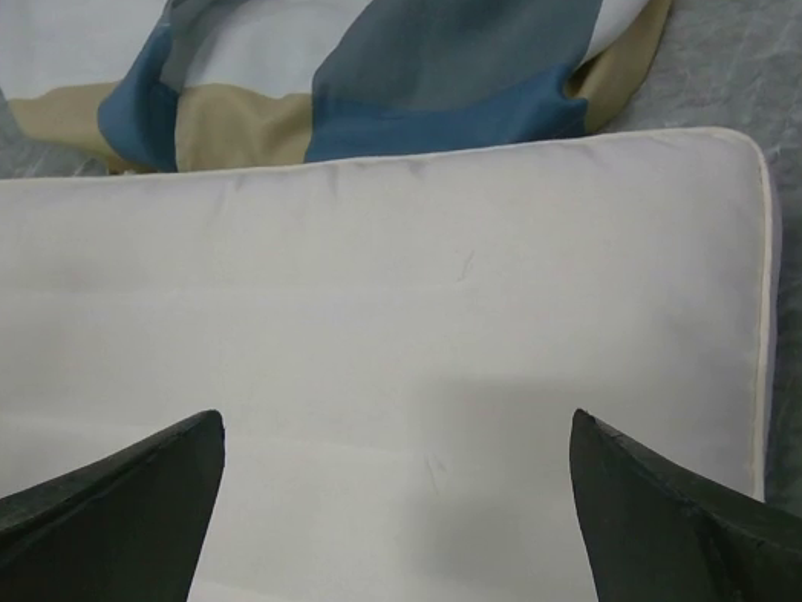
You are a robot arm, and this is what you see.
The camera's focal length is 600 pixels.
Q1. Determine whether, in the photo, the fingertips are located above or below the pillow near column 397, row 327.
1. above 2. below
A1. 2. below

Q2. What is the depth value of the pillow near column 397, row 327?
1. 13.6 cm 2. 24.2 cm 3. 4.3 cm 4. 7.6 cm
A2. 2. 24.2 cm

